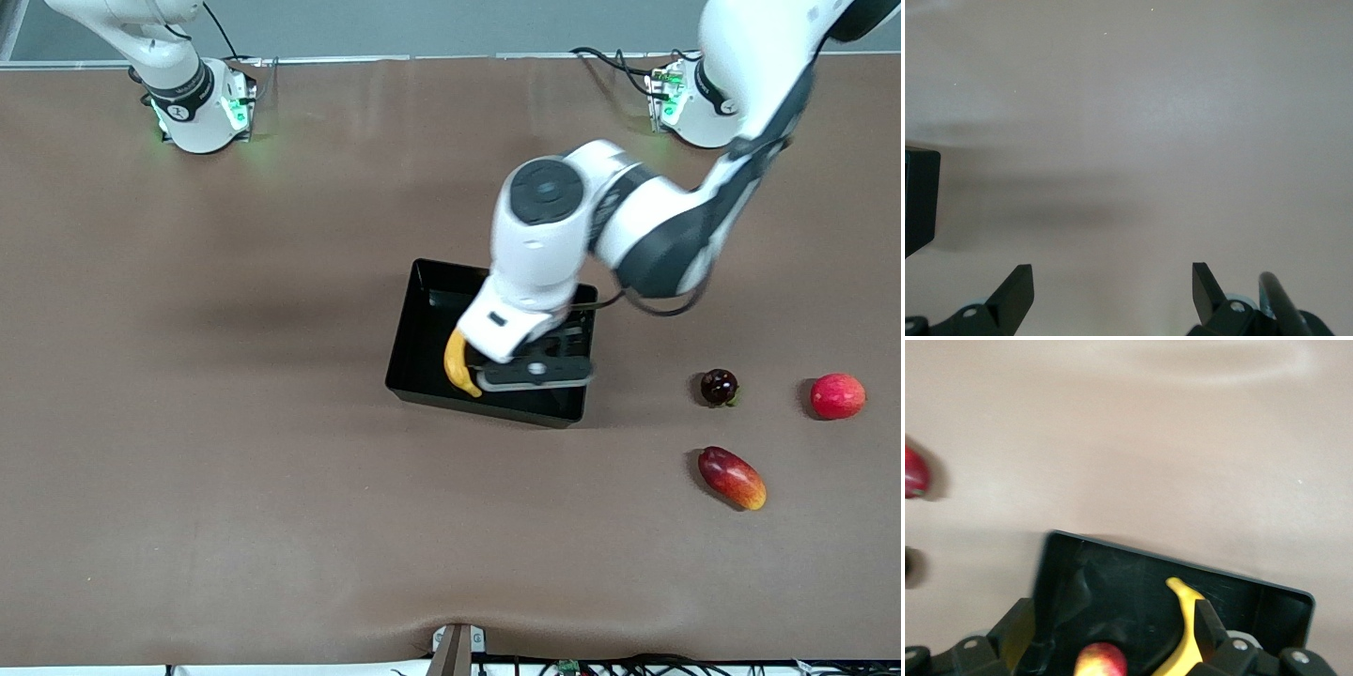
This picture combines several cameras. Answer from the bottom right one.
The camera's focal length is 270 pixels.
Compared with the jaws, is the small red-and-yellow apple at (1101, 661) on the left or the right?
Left.
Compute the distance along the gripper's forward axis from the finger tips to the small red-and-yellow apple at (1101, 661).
16.8 centimeters.
